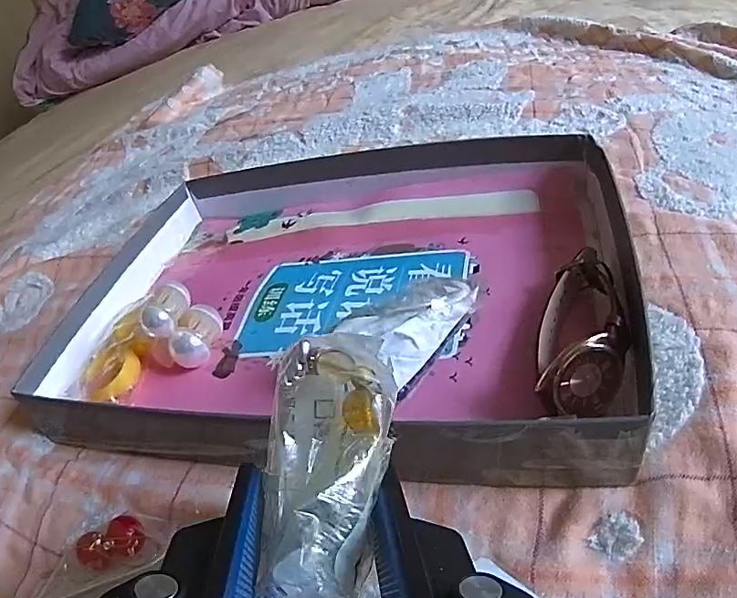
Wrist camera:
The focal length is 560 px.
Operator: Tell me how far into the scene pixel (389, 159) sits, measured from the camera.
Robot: 37.6 cm
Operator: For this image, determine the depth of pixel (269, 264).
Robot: 35.9 cm
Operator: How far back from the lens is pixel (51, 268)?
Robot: 43.3 cm
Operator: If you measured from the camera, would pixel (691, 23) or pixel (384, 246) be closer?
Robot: pixel (384, 246)
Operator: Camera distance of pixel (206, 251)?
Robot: 39.7 cm
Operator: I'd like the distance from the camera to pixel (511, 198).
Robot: 35.1 cm
